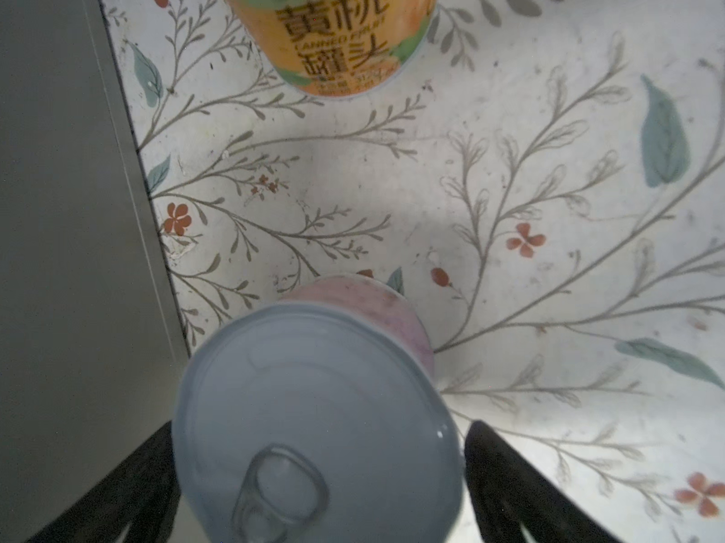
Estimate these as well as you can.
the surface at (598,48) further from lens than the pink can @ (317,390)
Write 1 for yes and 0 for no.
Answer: 1
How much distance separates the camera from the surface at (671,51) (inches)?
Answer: 4.4in
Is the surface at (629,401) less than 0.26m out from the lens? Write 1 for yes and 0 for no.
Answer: 1
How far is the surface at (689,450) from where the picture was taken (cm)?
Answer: 12.4cm
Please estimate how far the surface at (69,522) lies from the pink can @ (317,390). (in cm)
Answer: 5.5cm
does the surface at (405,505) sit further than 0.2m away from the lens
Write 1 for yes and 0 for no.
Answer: 0
